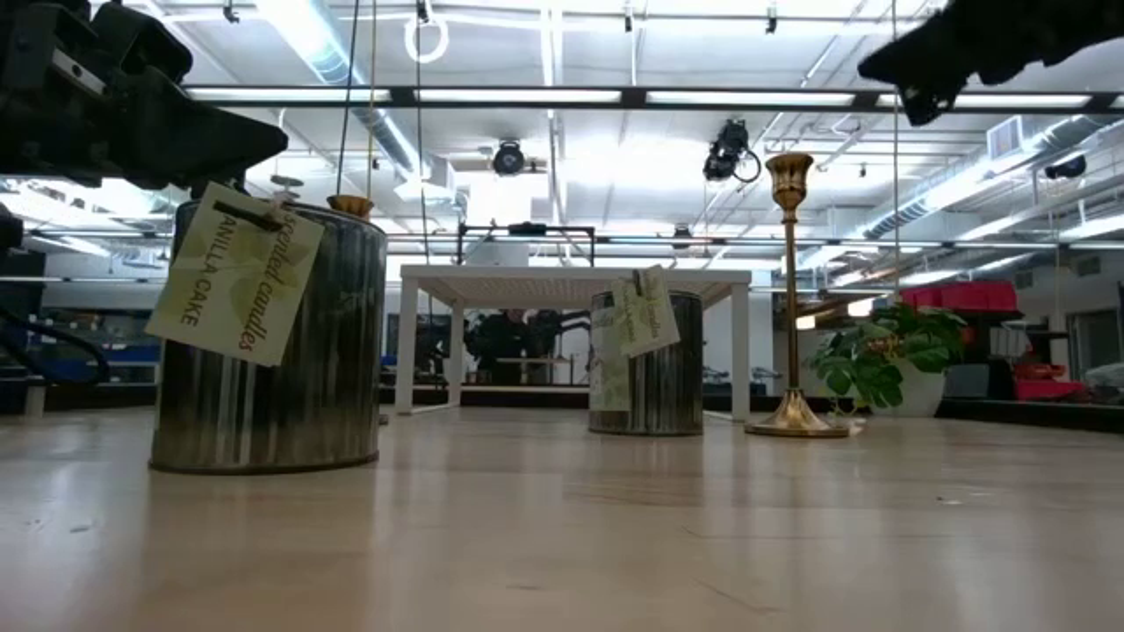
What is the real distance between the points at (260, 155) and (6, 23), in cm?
17.3
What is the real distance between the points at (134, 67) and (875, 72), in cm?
49.6
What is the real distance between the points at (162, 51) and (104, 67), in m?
0.05
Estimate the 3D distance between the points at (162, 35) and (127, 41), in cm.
2.8
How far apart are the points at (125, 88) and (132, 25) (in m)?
0.06
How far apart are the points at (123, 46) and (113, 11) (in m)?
0.03
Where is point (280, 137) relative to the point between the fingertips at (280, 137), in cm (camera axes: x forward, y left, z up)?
0.4, 0.2, 0.1
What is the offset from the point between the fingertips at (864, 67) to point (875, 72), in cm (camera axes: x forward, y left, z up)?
-0.5, -0.4, -0.6
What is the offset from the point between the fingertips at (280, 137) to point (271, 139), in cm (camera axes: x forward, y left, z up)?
-0.8, 0.2, -0.4
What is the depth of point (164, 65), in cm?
40.1
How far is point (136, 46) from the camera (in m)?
0.38
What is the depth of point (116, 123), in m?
0.35
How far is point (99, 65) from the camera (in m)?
0.36
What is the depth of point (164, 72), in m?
0.40
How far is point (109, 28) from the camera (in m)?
0.37
